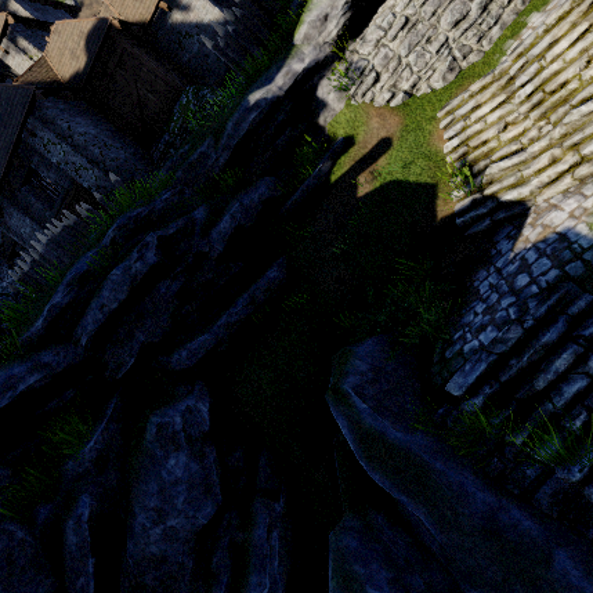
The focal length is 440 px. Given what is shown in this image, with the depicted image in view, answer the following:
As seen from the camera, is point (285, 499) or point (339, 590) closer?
point (339, 590)

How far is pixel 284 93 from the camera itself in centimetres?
1210

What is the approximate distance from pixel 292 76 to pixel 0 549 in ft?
40.7

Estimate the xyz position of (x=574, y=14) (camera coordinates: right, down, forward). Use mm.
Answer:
(4857, -4977, 8818)

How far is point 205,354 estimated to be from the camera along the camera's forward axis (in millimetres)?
9951

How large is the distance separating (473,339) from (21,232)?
18.5 metres

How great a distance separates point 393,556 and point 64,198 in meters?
17.4

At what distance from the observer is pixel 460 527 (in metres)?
5.65

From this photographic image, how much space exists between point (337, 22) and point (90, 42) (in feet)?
37.9

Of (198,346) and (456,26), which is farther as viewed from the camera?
(456,26)

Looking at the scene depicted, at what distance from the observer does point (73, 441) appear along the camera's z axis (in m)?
8.07

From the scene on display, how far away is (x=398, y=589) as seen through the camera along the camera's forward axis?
5424 millimetres

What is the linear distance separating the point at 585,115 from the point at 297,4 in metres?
8.69

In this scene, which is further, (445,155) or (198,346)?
(445,155)

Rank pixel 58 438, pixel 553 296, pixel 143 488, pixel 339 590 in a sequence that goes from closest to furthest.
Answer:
pixel 339 590, pixel 553 296, pixel 143 488, pixel 58 438

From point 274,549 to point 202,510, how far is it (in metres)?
1.47

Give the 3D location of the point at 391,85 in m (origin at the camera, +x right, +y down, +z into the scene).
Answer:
(2.35, -5.39, 12.09)

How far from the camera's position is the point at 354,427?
683cm

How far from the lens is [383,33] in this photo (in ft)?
38.6

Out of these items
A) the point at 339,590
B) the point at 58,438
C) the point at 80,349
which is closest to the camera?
the point at 339,590

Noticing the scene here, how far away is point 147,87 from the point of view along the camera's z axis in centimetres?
1820

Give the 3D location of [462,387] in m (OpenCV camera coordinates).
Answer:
(2.37, 1.36, 6.70)

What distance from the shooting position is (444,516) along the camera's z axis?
5.79m
